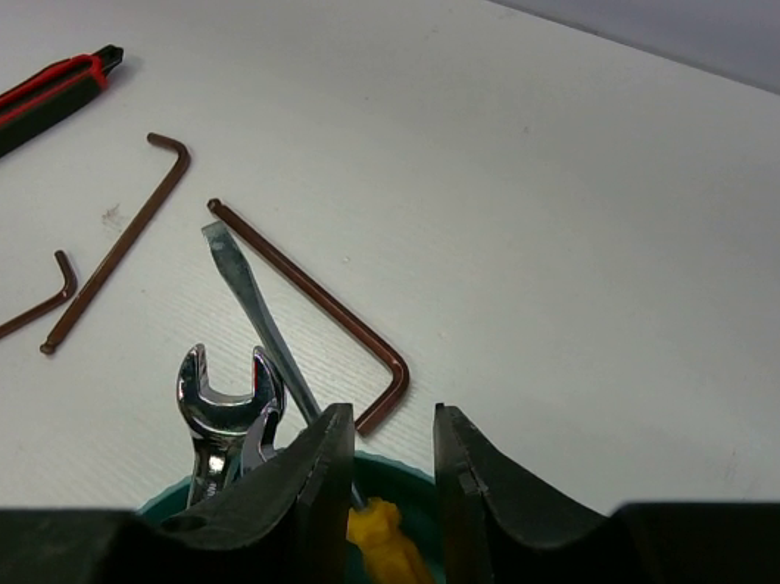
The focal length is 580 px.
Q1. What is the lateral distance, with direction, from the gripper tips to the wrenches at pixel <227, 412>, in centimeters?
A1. left: 4 centimeters

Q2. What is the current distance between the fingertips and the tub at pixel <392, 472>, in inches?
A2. ~1 inch

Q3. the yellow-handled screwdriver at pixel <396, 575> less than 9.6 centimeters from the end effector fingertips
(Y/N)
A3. Y

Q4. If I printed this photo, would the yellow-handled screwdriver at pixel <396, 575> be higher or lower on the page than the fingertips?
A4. lower

